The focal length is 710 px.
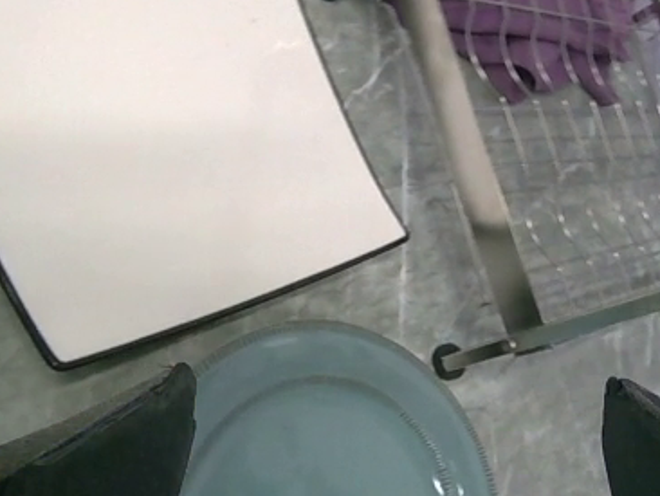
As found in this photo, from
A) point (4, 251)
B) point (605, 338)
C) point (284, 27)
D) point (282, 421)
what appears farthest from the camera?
point (605, 338)

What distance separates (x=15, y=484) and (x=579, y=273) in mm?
520

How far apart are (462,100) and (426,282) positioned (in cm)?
11.6

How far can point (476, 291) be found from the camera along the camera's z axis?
1.567 ft

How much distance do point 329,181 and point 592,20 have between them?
33.3 centimetres

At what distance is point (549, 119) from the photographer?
1.934 ft

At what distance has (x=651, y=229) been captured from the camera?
2.095ft

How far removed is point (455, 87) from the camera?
0.42 m

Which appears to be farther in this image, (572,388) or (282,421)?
(572,388)

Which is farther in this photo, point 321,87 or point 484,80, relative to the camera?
point 484,80

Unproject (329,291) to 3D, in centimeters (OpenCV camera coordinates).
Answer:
(0.0, 2.5, 40.9)

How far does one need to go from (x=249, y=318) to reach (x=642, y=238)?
0.42m

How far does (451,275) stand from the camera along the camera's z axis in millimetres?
468

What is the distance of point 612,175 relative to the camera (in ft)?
2.05

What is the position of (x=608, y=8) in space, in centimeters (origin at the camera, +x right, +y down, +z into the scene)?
(25.1, -21.6, 62.4)

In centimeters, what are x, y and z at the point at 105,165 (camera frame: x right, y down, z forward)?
(-10.2, -3.7, 34.4)

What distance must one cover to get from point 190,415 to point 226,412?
0.566 feet

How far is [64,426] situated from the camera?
0.12 meters

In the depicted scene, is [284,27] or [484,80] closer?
[284,27]

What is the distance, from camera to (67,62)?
1.148 feet

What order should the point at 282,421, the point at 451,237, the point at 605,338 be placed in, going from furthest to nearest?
the point at 605,338
the point at 451,237
the point at 282,421

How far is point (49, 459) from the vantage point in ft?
0.33

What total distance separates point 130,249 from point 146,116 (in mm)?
72
